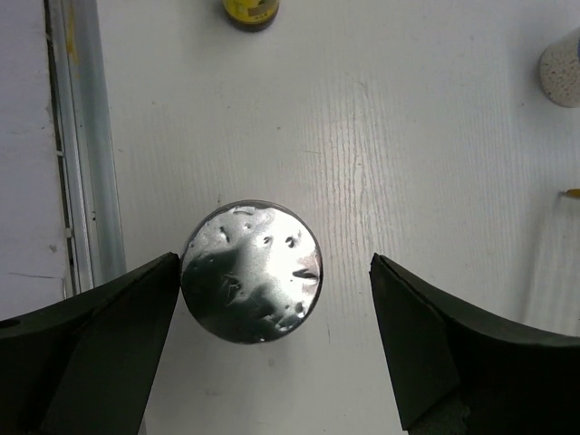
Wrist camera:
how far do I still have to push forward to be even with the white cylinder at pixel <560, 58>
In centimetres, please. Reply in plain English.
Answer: The approach depth from the fingertips to the white cylinder at pixel <560, 58> is about 19.3 cm.
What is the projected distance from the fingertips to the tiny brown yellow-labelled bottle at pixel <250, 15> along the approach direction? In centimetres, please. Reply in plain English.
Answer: Along the gripper's pointing direction, the tiny brown yellow-labelled bottle at pixel <250, 15> lies ahead of the fingertips by 20.4 cm.
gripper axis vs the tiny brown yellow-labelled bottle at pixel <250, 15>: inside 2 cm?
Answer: Nope.
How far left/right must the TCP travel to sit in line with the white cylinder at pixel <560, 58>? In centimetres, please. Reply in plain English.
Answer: To line the gripper up with the white cylinder at pixel <560, 58>, it needs to move 21.6 cm to the right.
